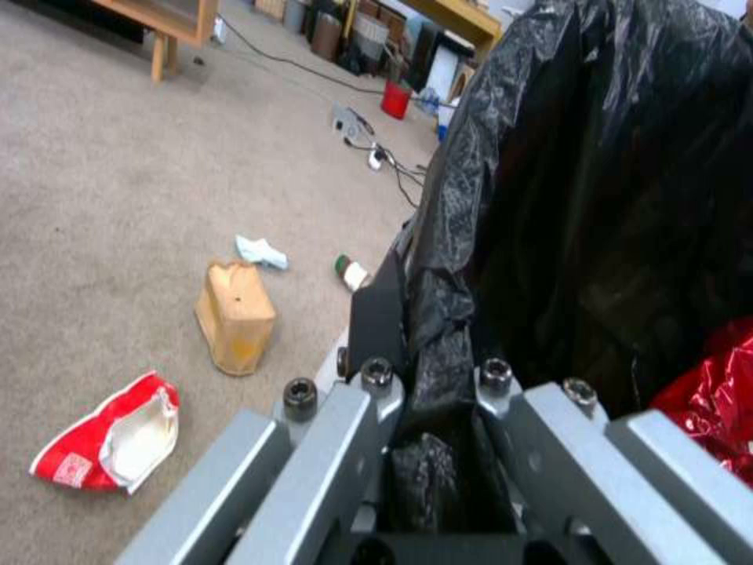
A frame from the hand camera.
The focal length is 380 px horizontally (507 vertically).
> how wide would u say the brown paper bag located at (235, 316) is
Measured across, the brown paper bag located at (235, 316) comes to 129 millimeters.
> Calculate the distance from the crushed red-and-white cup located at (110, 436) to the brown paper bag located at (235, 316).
Going straight from the crushed red-and-white cup located at (110, 436) to the brown paper bag located at (235, 316) covers 229 millimeters.
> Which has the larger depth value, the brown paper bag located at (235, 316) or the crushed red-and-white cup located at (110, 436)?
Between the brown paper bag located at (235, 316) and the crushed red-and-white cup located at (110, 436), the more distant from the lens is the brown paper bag.
